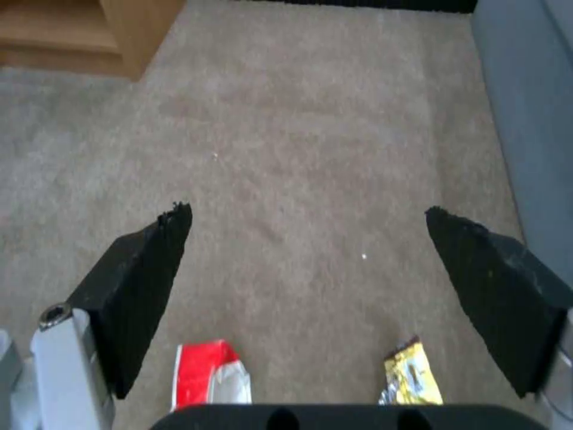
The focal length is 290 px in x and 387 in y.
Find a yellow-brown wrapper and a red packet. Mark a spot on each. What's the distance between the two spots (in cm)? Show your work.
Yellow-brown wrapper: at (410, 375), depth ≈ 35.1 cm
Red packet: at (209, 382), depth ≈ 33.0 cm
Gap across the image ≈ 23.8 cm
Depth gap = 35.1 - 33.0 = 2.1 cm
Distance = √(gap across the image² + depth gap²) = √(23.8² + 2.1²) = 23.9 cm
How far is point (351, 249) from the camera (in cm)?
46.8
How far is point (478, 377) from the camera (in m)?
0.376
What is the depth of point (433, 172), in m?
0.535
